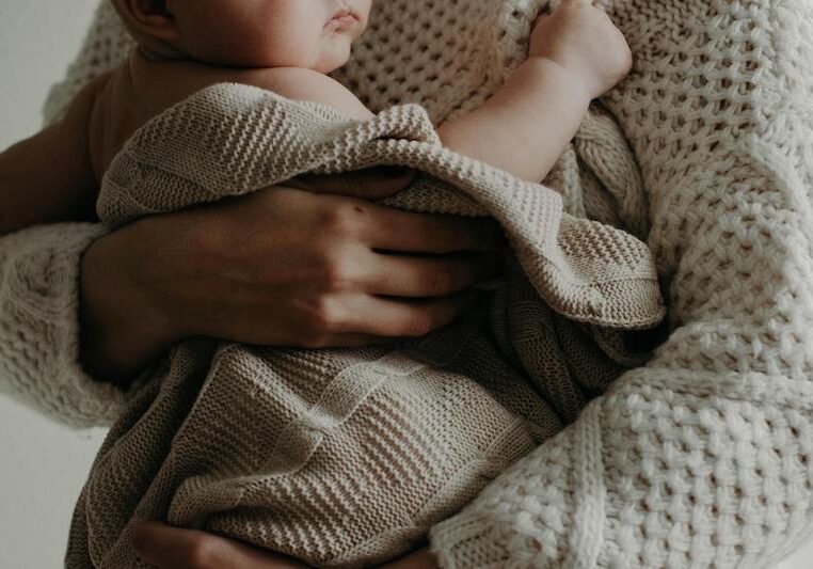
1. Please tell me the depth of the beige knitted blanket at (350, 405) as seen from the camera. [centimetres]
~49.2 cm.
